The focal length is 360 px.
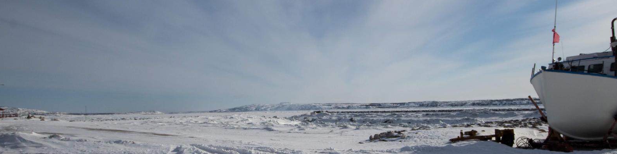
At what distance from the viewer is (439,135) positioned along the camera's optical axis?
43.3ft

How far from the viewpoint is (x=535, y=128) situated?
17.2 m

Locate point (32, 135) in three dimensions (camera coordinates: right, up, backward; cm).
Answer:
(-827, -177, -1137)

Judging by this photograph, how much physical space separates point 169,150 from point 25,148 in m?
3.67

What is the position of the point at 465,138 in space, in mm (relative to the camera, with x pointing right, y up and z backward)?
(4723, -1853, -10484)

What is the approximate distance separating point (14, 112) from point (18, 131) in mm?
71954

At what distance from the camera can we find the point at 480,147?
8871 millimetres

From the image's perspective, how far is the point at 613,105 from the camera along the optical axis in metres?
8.74

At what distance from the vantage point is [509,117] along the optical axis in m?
27.9

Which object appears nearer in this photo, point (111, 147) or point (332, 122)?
point (111, 147)

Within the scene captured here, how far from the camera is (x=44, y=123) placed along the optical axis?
26.1m

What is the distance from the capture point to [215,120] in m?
27.9

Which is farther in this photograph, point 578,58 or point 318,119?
point 318,119

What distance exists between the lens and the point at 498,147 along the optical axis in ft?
29.1

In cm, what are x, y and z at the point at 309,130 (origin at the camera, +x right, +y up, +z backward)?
(10, -284, -1908)

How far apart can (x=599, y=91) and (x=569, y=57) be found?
144 inches

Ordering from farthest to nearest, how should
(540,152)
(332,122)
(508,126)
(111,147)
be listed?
(332,122), (508,126), (111,147), (540,152)

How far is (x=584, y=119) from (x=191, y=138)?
12661 millimetres

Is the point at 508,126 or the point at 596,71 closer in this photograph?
the point at 596,71

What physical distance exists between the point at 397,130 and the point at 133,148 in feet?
44.1

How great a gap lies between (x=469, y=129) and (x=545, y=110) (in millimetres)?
5772

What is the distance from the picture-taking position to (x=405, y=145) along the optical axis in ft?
34.3

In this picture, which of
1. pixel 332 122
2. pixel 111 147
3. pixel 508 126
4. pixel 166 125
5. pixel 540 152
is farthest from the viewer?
pixel 332 122
